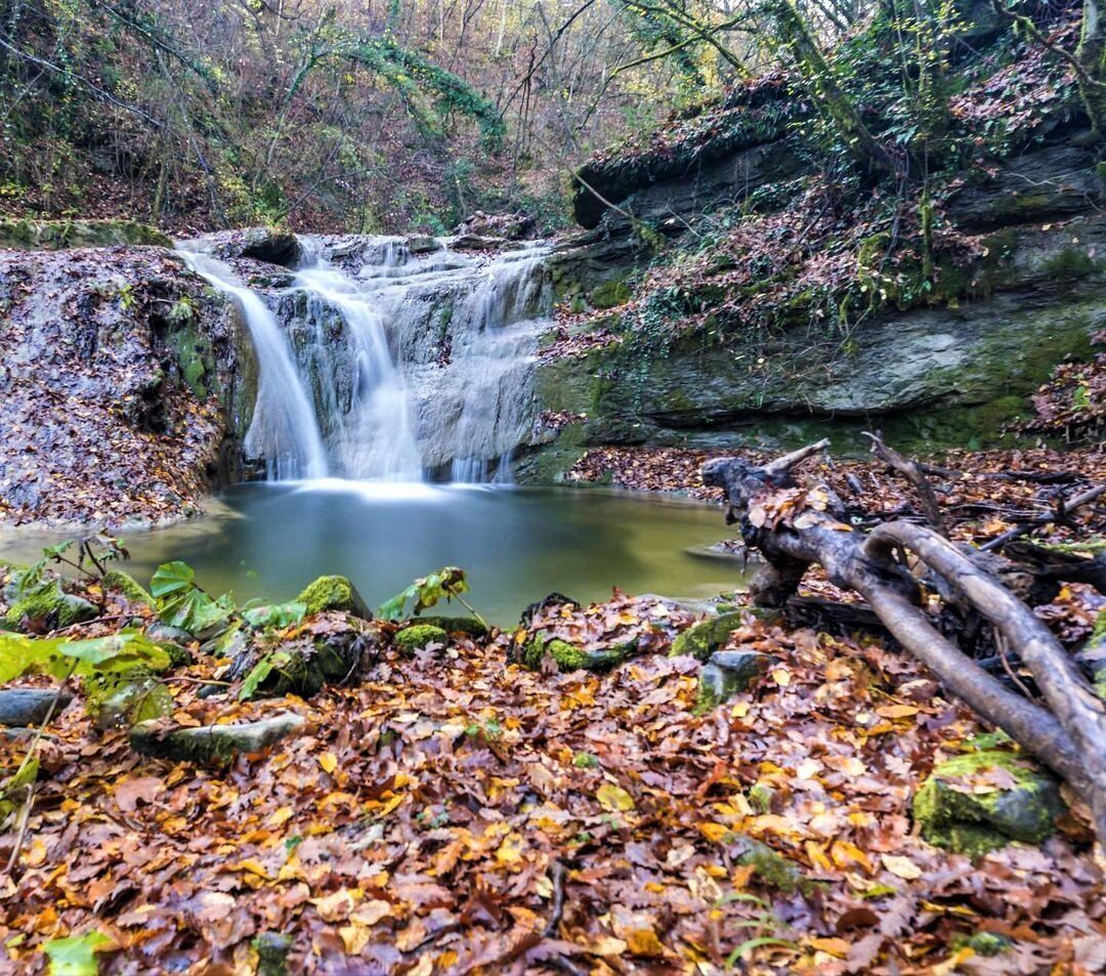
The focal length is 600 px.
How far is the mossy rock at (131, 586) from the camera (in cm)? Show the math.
Edge pixels: (103, 577), (153, 603)
Real size ≈ 42.4 cm
Apparent size = √((153 - 103)² + (603 - 577)²) = 56 px
Depth = focal length × real size / apparent size = 600 × 42.4 / 56 = 454.3 cm
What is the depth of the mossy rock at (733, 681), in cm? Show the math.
Edge pixels: (698, 698), (769, 659)
Real size ≈ 37.5 cm
Apparent size = √((769 - 698)² + (698 - 659)²) = 81 px
Depth = focal length × real size / apparent size = 600 × 37.5 / 81 = 277.8 cm
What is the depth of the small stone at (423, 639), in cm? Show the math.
Edge pixels: (393, 645), (445, 630)
Real size ≈ 34.9 cm
Apparent size = √((445 - 393)² + (645 - 630)²) = 54 px
Depth = focal length × real size / apparent size = 600 × 34.9 / 54 = 387.8 cm
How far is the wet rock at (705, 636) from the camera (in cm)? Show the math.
Edge pixels: (680, 655), (737, 610)
Real size ≈ 39.8 cm
Apparent size = √((737 - 680)² + (655 - 610)²) = 73 px
Depth = focal length × real size / apparent size = 600 × 39.8 / 73 = 327.1 cm
